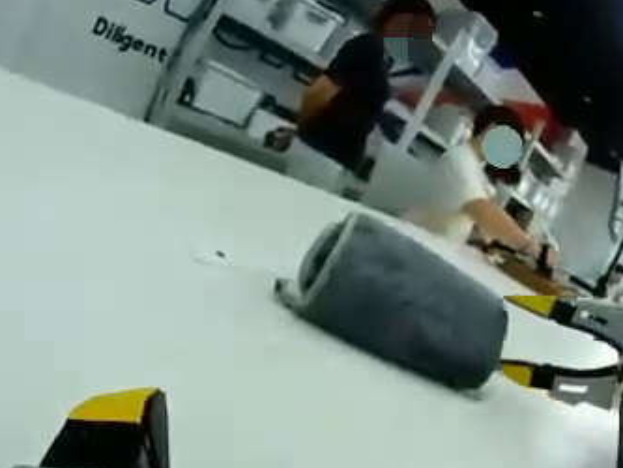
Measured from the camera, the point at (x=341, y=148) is 164.1 cm away.
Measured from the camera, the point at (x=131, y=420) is 8.7 cm away.
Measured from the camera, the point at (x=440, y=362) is 31.3 cm away.
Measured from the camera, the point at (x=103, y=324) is 20.3 cm away.
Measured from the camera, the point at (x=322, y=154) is 163.0 cm away.
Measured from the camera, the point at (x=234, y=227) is 47.5 cm away.
